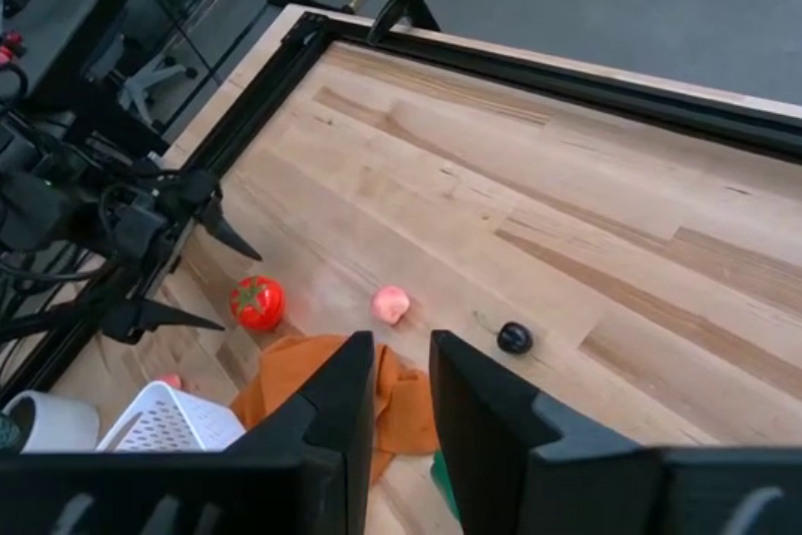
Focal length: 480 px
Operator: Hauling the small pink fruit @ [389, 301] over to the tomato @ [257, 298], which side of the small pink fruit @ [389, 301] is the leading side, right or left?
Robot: left
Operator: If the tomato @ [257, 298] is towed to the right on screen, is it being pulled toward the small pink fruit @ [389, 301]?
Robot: yes
